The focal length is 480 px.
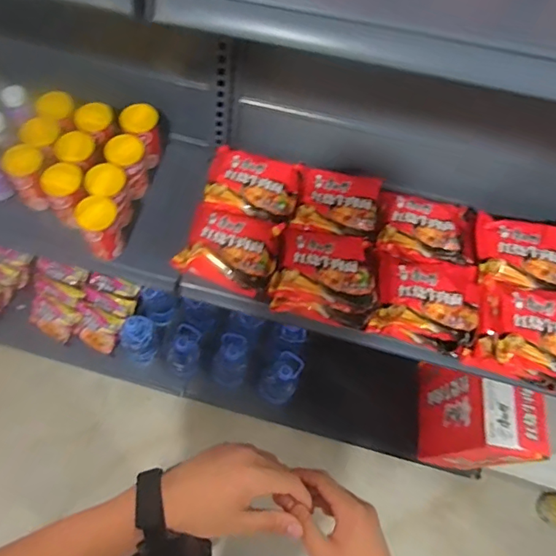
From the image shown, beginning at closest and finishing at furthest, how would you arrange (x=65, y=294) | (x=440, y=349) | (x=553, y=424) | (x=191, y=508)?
(x=191, y=508) < (x=440, y=349) < (x=553, y=424) < (x=65, y=294)

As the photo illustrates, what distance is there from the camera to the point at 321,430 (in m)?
1.491

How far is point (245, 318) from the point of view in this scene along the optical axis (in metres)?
1.358

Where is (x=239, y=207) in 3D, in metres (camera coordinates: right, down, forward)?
(-0.073, -0.130, 0.854)

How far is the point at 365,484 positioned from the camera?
5.045 feet

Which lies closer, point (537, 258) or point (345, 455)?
point (537, 258)

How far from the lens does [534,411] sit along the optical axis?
1.168 meters

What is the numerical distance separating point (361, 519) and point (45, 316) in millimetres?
1165

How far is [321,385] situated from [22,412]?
3.086 ft

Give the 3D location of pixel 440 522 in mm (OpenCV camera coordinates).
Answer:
(454, 693, 1517)

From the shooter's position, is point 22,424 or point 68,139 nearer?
point 68,139

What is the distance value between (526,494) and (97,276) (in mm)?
1389

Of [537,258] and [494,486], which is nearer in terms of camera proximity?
[537,258]

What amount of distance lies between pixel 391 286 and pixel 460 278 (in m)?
0.128

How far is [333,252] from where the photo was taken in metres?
0.824

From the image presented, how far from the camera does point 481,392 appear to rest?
118.9 centimetres

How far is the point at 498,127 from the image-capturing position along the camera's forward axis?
96.0cm

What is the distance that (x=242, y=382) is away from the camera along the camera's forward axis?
56.01 inches

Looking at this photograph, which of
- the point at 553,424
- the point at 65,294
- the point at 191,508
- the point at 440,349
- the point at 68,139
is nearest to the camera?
the point at 191,508

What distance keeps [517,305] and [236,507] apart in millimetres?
537

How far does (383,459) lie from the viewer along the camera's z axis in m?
1.558

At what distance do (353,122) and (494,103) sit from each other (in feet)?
0.858

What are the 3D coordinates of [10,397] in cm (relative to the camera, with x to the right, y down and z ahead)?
(-87.0, 38.5, 149.0)
